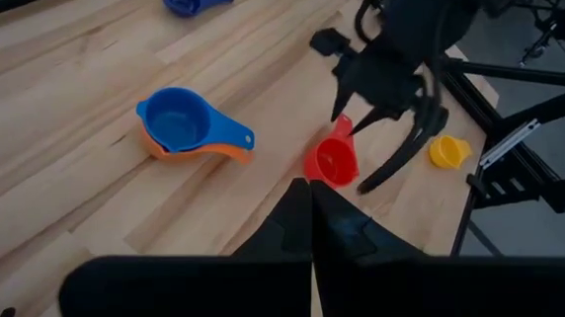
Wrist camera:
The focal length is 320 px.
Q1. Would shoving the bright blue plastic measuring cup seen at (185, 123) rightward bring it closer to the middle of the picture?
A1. yes

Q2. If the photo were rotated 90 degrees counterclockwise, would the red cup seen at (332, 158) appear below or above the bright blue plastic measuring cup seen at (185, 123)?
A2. above

